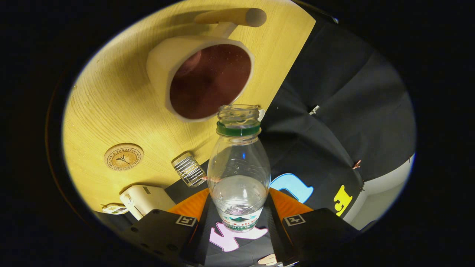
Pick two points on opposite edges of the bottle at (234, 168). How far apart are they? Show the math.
True span ≈ 5.4 cm
Edge pixels: (207, 168), (269, 168)
Span in pixels = 269 - 207 = 62 px
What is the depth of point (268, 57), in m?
0.265
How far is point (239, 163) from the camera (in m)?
0.092
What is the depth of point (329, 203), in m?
0.587
